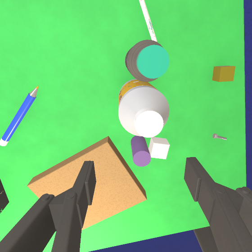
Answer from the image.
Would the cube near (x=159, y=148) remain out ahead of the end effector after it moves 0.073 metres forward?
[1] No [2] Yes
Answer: 2
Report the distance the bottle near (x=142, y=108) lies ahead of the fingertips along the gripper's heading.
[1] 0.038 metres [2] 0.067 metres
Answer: 2
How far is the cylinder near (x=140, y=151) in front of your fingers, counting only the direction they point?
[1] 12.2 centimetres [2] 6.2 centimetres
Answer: 1
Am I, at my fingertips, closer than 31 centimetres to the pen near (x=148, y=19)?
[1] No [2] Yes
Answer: 2
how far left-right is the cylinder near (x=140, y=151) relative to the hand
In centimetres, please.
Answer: right: 1.2 centimetres
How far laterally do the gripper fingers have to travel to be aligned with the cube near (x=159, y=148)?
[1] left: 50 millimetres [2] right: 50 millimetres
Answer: 2
